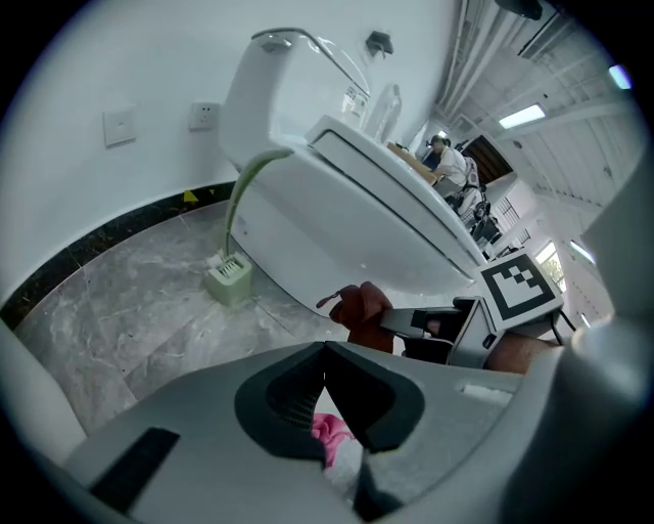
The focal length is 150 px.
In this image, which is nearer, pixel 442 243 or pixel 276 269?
pixel 442 243

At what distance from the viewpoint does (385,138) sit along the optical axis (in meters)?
0.968

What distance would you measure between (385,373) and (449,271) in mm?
230

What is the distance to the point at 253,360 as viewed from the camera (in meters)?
0.074

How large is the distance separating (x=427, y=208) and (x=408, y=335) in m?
0.157

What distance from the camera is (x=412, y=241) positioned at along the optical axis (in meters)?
0.203

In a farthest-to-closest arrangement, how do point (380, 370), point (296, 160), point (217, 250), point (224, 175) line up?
point (224, 175) → point (217, 250) → point (296, 160) → point (380, 370)

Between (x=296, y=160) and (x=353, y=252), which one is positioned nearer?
(x=296, y=160)

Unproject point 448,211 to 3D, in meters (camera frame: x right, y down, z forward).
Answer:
(0.156, -0.067, 0.163)

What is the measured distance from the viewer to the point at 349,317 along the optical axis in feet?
0.690

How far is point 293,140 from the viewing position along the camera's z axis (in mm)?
245

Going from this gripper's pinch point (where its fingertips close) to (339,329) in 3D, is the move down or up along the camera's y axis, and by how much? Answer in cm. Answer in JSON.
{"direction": "down", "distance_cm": 17.1}

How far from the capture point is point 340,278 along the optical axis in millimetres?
395

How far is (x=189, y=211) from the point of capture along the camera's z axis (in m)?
0.489

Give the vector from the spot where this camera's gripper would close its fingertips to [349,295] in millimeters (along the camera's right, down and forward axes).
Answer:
(26, -8, 107)

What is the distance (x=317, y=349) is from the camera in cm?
9.4

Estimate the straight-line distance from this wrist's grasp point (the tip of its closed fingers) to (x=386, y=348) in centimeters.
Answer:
11.4

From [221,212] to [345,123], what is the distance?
622 mm

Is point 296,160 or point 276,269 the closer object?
point 296,160

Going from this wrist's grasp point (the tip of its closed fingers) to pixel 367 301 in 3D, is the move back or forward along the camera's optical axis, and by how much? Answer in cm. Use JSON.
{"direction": "forward", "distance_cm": 8.9}

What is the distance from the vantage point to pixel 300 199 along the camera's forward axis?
10.18 inches

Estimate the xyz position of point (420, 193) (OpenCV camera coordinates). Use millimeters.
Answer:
(117, -87, 166)

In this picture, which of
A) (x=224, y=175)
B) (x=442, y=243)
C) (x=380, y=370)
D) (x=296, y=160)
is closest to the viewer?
(x=380, y=370)

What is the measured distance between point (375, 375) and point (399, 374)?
0.011 m

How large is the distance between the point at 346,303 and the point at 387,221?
0.426 feet

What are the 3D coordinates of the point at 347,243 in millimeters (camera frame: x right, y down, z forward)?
(37, -36, 263)

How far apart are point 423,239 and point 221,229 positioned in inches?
25.27
